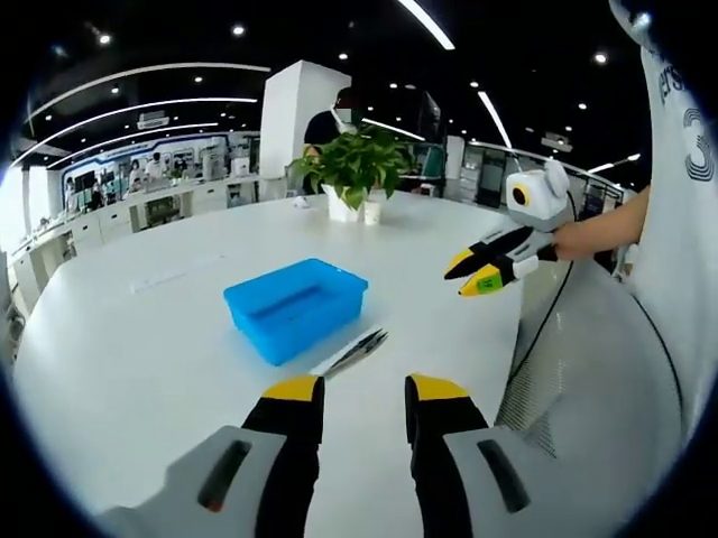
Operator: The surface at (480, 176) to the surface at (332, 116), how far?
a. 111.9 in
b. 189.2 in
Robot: b
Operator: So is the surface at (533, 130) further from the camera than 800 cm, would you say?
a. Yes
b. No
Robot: b
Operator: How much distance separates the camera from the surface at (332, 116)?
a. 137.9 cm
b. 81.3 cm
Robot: a
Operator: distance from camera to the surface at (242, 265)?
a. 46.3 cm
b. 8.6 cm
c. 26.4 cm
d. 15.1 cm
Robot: a
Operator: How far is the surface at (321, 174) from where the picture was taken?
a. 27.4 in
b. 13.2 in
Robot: a
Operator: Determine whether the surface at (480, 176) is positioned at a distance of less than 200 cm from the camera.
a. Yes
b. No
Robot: b
